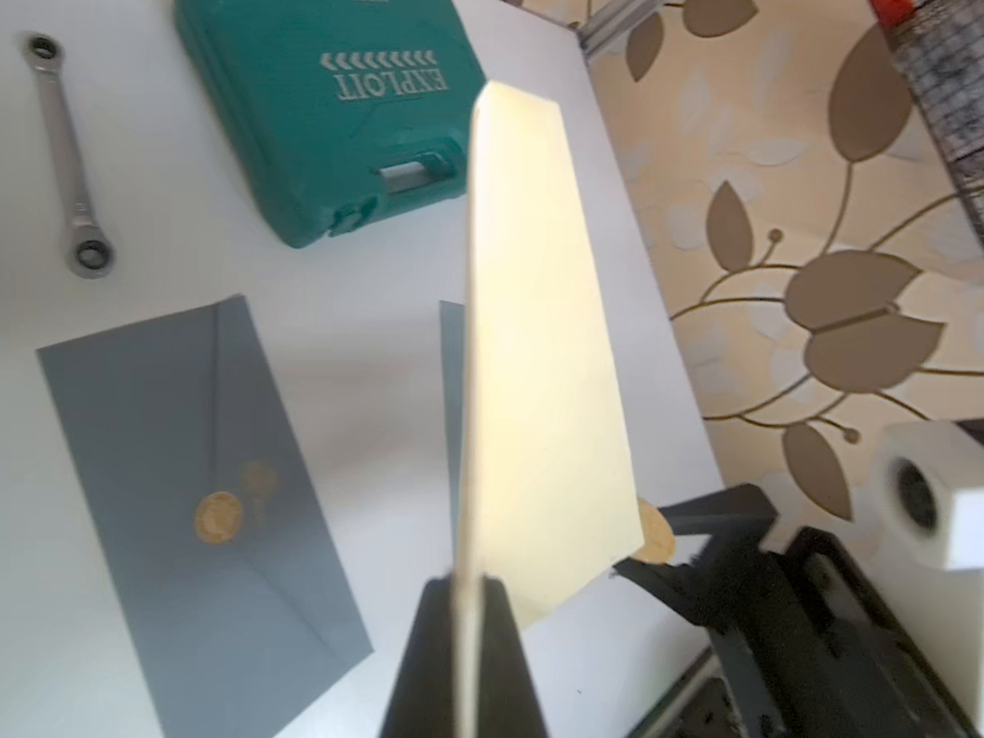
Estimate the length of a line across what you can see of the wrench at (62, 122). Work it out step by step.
True span ≈ 14.2 cm
Edges: (44, 34), (94, 277)
Apparent span = √((94 - 44)² + (277 - 34)²) = 248 px
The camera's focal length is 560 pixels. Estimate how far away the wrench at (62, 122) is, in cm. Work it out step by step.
Depth = focal length · true span / apparent span = 560 · 14.2 / 248 = 32.1 cm
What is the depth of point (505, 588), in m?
0.092
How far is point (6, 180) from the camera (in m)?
0.297
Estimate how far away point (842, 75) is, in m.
0.635
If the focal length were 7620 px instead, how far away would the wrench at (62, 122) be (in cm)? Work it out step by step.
Depth = focal length · true span / apparent span = 7620 · 14.2 / 248 = 436.3 cm
